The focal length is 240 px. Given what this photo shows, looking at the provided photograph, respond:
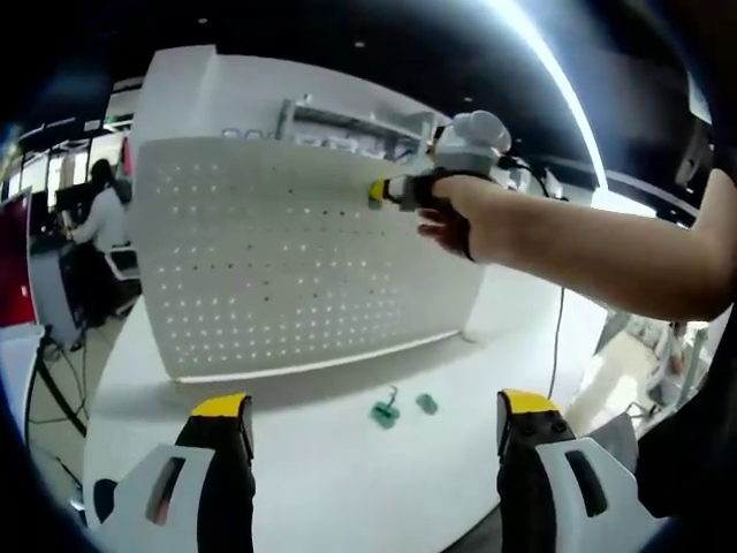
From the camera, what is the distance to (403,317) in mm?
502

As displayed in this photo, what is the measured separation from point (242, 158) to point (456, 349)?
59.0cm

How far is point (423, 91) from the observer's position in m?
2.528

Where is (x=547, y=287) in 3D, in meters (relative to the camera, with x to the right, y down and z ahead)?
(1.215, 0.037, 1.384)

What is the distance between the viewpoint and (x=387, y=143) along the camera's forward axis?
9.125 ft

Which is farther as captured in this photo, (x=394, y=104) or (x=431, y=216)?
(x=394, y=104)

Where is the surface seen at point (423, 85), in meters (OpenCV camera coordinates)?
(0.666, -2.549, 2.385)

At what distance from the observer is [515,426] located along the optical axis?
69 mm

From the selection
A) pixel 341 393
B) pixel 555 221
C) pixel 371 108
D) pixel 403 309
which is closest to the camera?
pixel 555 221

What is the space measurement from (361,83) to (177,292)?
3249mm

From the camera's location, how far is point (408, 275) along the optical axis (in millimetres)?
460

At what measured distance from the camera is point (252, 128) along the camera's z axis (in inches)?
80.24

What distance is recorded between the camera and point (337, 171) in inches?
12.25

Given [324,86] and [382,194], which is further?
[324,86]

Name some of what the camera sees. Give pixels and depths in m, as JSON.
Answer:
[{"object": "white table", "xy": [289, 483], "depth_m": 0.216}, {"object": "white pegboard", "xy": [278, 265], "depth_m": 0.325}]

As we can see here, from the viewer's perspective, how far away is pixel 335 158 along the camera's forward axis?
0.990 ft

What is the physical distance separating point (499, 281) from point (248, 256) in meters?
1.294

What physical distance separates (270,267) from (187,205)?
14.6 centimetres
